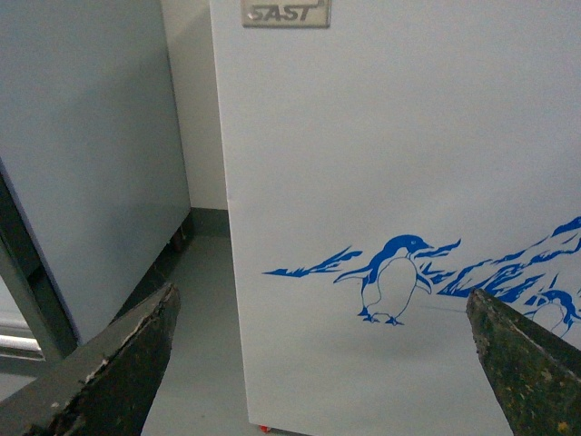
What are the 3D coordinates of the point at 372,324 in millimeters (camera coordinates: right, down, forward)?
(100, 124, 440)

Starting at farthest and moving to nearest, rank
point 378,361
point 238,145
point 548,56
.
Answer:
1. point 378,361
2. point 238,145
3. point 548,56

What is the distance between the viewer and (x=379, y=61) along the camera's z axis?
0.290 meters

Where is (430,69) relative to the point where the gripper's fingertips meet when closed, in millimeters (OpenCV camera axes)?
(103, -144, 186)

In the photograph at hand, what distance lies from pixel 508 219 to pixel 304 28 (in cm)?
25.3

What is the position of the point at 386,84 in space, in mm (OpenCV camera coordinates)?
(79, -115, 298)

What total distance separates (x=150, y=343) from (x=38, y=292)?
60.7 cm

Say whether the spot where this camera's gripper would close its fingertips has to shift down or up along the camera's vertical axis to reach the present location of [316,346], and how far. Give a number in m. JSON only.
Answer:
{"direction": "down", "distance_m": 0.142}

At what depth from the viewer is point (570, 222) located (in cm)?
33.2

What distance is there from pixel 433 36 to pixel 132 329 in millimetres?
295

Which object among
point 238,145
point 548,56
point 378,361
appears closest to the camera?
point 548,56

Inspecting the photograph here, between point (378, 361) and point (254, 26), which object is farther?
point (378, 361)

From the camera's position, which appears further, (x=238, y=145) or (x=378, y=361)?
(x=378, y=361)

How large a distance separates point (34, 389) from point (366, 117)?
30.1 cm

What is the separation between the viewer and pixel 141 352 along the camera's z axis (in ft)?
0.258

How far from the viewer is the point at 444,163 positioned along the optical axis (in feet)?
1.060

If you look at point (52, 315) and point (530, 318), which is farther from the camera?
point (52, 315)

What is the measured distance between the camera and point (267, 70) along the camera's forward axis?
1.014ft

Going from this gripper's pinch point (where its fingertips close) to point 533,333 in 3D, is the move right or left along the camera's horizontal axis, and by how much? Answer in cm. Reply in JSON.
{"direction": "right", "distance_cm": 4.5}

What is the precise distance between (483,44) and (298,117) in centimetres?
15.5

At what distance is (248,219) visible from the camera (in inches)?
15.48

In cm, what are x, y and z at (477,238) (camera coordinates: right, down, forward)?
(18.5, 1.5, 35.6)

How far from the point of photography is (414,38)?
278 mm

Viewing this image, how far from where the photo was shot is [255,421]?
0.599m

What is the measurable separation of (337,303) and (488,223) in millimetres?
187

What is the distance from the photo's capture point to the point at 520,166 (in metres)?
0.314

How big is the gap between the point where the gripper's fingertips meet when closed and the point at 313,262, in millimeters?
308
